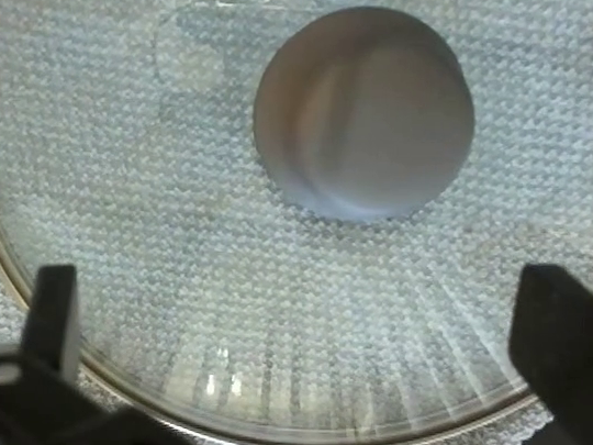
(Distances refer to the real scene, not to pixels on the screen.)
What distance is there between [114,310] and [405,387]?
0.377 feet

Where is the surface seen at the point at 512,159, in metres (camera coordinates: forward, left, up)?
(0.298, -0.073, 0.022)

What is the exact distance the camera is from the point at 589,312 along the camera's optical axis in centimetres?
14.8

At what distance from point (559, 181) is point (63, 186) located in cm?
17.4

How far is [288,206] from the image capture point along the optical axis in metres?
0.289

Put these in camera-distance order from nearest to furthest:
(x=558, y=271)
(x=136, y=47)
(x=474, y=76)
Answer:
(x=558, y=271) < (x=136, y=47) < (x=474, y=76)

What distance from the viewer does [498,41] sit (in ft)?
0.932

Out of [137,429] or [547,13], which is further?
[547,13]

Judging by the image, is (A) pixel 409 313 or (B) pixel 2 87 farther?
(A) pixel 409 313

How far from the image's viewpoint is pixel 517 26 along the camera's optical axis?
0.929 feet

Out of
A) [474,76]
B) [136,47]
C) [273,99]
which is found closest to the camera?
[273,99]

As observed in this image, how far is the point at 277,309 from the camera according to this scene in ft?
0.989

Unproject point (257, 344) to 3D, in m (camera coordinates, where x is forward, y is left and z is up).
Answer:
(0.304, 0.015, -0.046)

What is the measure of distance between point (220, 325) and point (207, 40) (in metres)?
0.104

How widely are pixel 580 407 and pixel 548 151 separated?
16.6 cm

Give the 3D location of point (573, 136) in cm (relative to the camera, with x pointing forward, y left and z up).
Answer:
(29.9, -9.3, 3.0)

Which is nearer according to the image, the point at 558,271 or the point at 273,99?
the point at 558,271

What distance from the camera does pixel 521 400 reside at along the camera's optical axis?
0.325 metres

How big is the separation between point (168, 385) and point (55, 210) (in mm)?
81

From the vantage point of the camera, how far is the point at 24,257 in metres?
0.279

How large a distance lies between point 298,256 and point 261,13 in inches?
3.41

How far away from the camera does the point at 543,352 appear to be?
161 mm

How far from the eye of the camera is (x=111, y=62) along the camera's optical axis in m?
0.263
